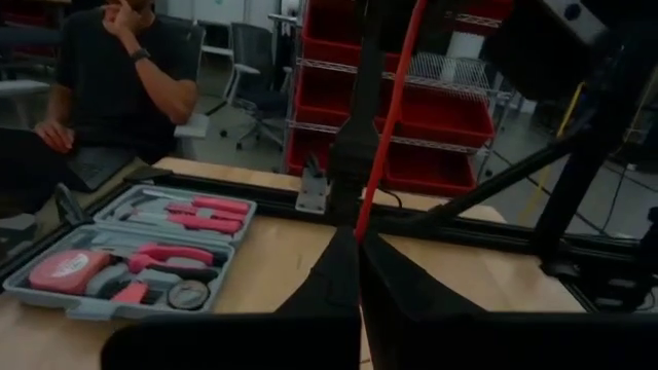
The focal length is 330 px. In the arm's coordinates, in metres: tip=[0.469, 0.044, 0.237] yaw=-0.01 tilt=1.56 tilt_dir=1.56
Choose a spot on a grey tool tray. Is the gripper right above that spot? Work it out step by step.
Grey tool tray: pixel (85, 307)
Where the gripper would land: below the picture
Gap right in the picture ≈ -0.220 m
Gap up in the picture ≈ 0.157 m
Picture right, in the arm's axes = (cos(yaw), sin(yaw)) = (cos(-0.01), sin(-0.01)) = (1.000, -0.010)
Picture up, in the arm's axes = (-sin(yaw), cos(yaw)) = (0.010, 1.000)
Move = gap right * picture right + gap up * picture up = -0.220 * (1.000, -0.010) + 0.157 * (0.010, 1.000) = (-0.218, 0.159) m
New position = tip + move = (0.469, 0.044) + (-0.218, 0.159) = (0.251, 0.203) m
Distance to move = sqrt((-0.218)^2 + 0.159^2) = 0.270 m
Lined up (within 0.02 m)? 0.270 >= 0.02, so no
